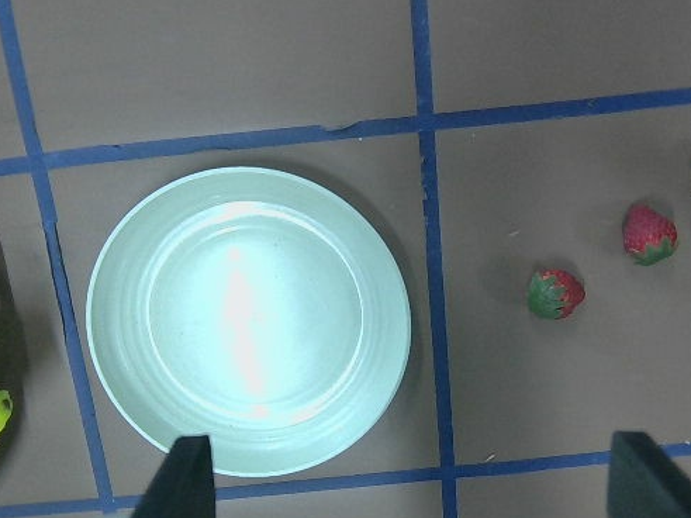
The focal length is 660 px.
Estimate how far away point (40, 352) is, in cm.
43.1
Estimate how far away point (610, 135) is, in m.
0.402
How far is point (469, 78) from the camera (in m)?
0.392
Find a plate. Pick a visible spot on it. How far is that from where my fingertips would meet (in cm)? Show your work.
Where the fingertips would meet: pixel (410, 447), depth ~ 15.9 cm
Plate: pixel (249, 314), depth ~ 42.0 cm
Ahead = object depth - fingertip depth = 42.0 - 15.9 = 26.1 cm
Right of the fingertips ~ -8.4 cm
Down from the fingertips ~ -2.2 cm
Distance = sqrt(ahead**2 + right**2 + down**2) = sqrt(26.1**2 + (-8.4)**2 + (-2.2)**2) = 27.5 cm
